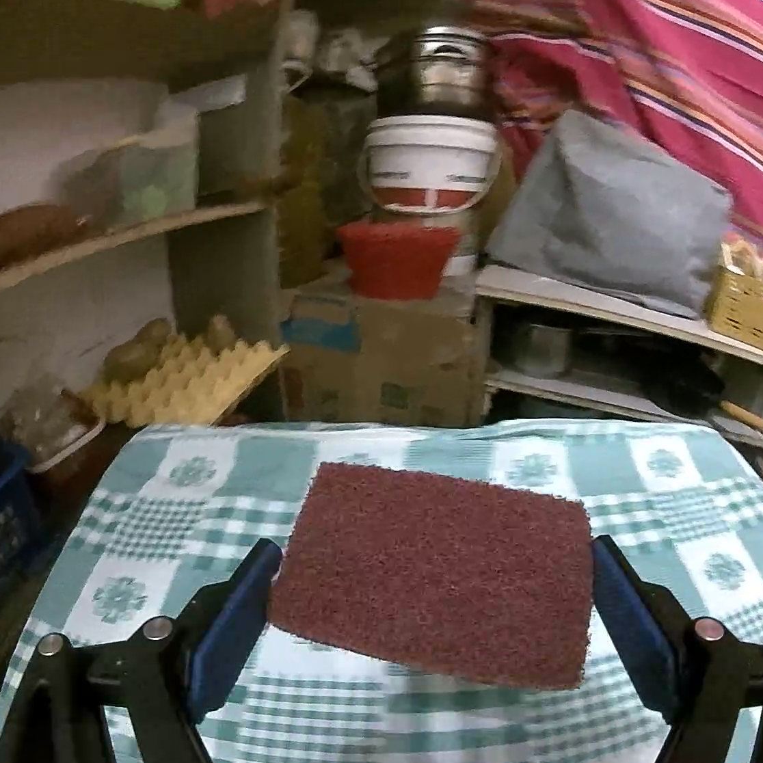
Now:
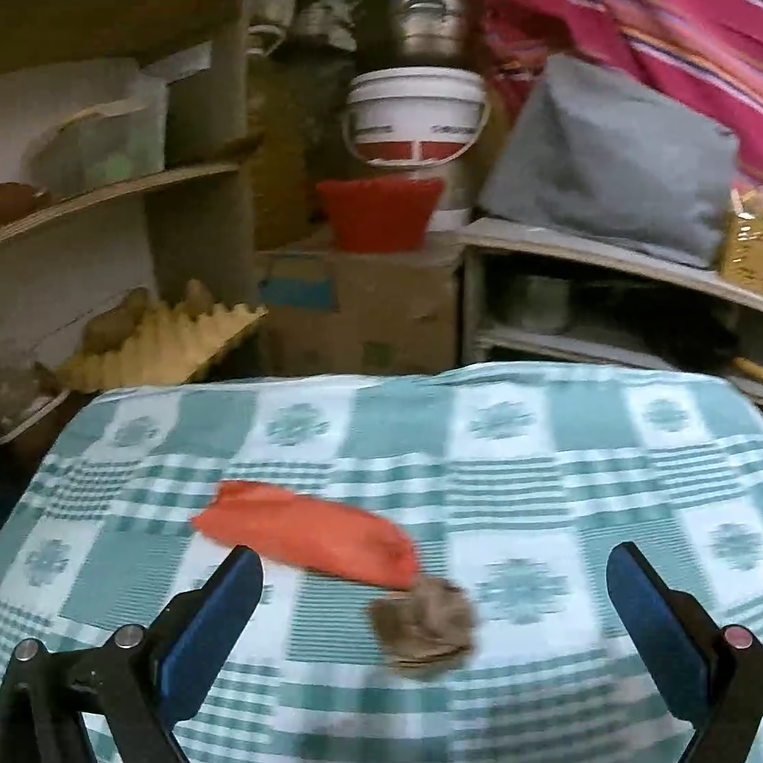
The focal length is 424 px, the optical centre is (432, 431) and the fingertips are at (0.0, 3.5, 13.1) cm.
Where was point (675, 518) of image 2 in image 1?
[674, 550]
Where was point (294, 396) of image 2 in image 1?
[353, 446]
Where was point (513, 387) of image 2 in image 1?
[541, 441]
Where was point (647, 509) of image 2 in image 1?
[652, 544]
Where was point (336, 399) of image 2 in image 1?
[391, 450]
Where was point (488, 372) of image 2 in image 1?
[519, 428]
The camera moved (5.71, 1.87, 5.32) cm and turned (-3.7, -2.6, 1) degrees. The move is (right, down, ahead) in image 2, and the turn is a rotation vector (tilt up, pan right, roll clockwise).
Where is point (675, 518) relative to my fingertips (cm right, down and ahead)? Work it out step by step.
Match in image 1: (674, 550)
Lens distortion: too large to triangulate
Depth by eye ≈ 25.0 cm
Right of the camera ≈ 16.6 cm
Down from the camera ≈ 6.0 cm
Offset = (right, down, depth) - fingertips = (16.6, 6.0, 25.0) - (0.0, 3.5, 13.1) = (16.6, 2.5, 11.9) cm
Between the fingers? no
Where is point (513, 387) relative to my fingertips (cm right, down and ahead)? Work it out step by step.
Match in image 1: (541, 441)
Lens distortion: small
With the camera's turn undone = (541, 441) rotated by (3.7, 2.6, -1) degrees = (562, 411)
Shift in x = 562 - 513 = 49 px
Pixels from centre = 562 - 432 = 130 px
Depth = (focal length × move right - pixels from centre × move ahead) / shift = (424 × 5.71 - 130 × 5.32) / 49 = (2421.04 - 691.6) / 49 = 1729.44 / 49 = 35.3 cm
Right of the camera ≈ 6.9 cm
Down from the camera ≈ -3.7 cm
Offset = (right, down, depth) - fingertips = (6.9, -3.7, 35.3) - (0.0, 3.5, 13.1) = (6.9, -7.2, 22.2) cm
Between the fingers? no
